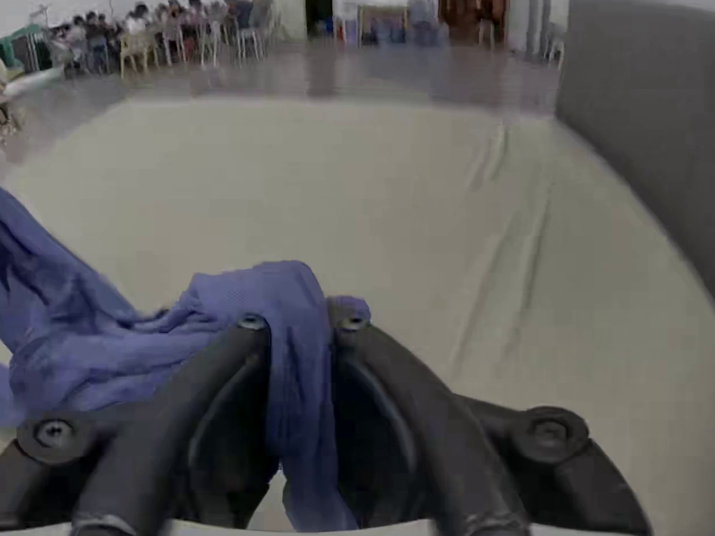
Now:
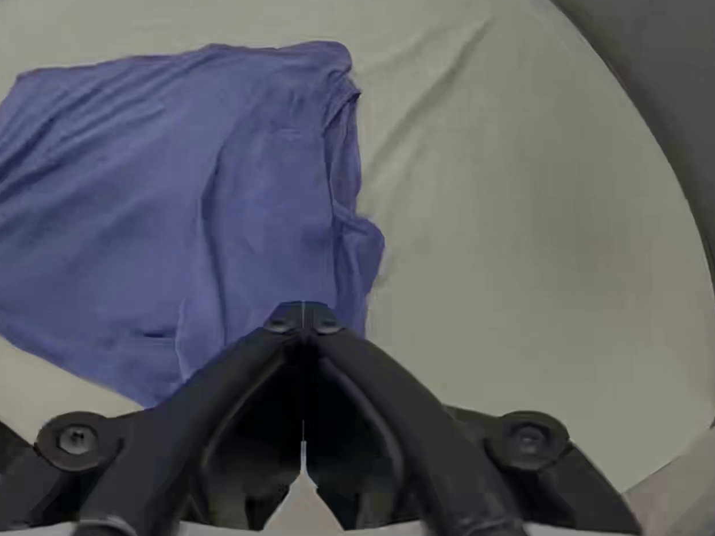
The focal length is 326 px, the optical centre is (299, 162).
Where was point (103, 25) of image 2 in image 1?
[159, 239]
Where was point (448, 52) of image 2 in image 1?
[519, 269]
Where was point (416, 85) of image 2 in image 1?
[497, 325]
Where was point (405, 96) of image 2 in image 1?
[488, 343]
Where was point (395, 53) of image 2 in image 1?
[471, 286]
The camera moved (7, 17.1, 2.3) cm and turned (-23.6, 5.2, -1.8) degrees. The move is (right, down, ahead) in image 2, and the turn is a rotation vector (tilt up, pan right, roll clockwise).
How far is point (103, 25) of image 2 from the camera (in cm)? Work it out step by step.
Match in image 1: (159, 239)
Lens distortion: too large to triangulate
Estimated depth: about 53.3 cm
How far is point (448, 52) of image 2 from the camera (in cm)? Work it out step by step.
Match in image 1: (519, 269)
Lens distortion: too large to triangulate
Estimated depth: about 48.6 cm
